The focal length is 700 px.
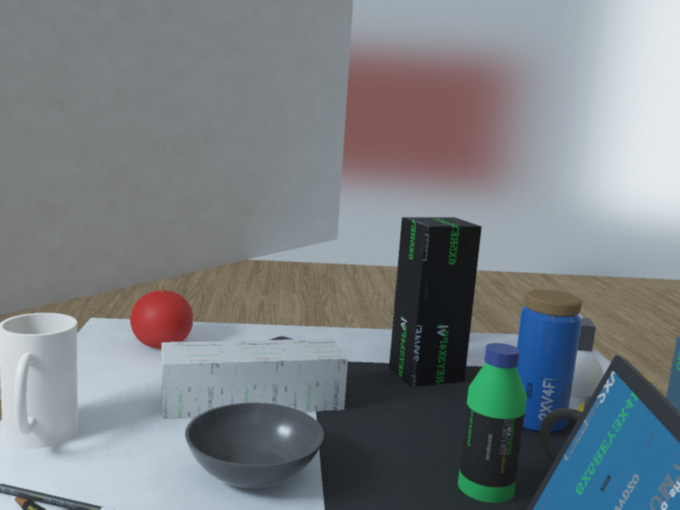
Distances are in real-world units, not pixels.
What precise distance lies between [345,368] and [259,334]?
27.9cm

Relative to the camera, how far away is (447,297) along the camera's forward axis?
0.87 m

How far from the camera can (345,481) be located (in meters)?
0.65

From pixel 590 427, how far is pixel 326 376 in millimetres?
388

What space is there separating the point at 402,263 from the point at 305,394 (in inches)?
8.56

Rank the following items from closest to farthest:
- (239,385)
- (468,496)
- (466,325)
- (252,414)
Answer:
(468,496), (252,414), (239,385), (466,325)

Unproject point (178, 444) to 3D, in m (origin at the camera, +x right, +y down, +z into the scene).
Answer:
(-0.160, 0.188, 0.696)

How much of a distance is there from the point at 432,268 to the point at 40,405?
1.492 feet

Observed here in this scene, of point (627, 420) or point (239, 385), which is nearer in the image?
point (627, 420)

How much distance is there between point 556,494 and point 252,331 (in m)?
0.67

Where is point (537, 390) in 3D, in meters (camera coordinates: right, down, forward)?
(0.214, 0.147, 0.761)

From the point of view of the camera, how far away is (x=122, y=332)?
3.296 ft

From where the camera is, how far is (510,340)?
108.8 centimetres

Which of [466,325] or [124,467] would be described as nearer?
[124,467]

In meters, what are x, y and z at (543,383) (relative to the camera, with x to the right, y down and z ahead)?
(0.219, 0.139, 0.757)

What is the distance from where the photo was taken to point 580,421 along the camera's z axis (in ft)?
1.49

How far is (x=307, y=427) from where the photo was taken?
2.235ft

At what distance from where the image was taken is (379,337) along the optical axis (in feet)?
3.48

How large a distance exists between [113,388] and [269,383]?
193 millimetres

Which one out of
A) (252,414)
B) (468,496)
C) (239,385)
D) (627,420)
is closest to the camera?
(627,420)

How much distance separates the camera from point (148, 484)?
0.62 m

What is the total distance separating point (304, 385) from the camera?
2.559 feet
